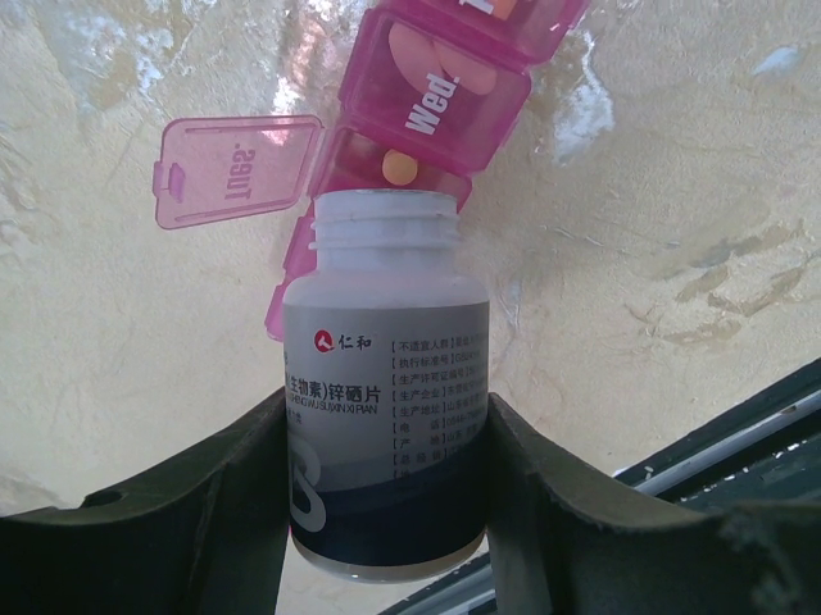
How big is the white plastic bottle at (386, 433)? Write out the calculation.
Real size ~ 8.5 cm
Endpoints: (386, 190), (386, 581)
Size in pixels = 581 - 190 = 391 px
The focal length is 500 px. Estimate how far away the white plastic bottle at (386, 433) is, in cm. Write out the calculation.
Distance = focal length * real size / size in pixels = 500 * 8.5 / 391 = 10.9 cm
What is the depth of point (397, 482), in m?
0.105
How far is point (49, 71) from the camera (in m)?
0.138
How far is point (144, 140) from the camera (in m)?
0.151
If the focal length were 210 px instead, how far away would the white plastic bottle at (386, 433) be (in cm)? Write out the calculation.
Distance = focal length * real size / size in pixels = 210 * 8.5 / 391 = 4.6 cm
